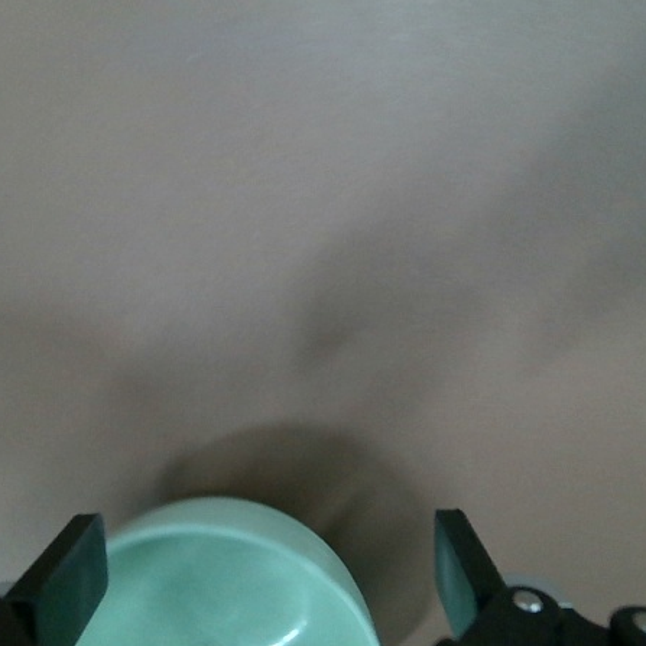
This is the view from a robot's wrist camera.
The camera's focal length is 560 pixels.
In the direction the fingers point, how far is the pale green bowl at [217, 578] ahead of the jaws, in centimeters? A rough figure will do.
8 cm.
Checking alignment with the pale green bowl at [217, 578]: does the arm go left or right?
Left.
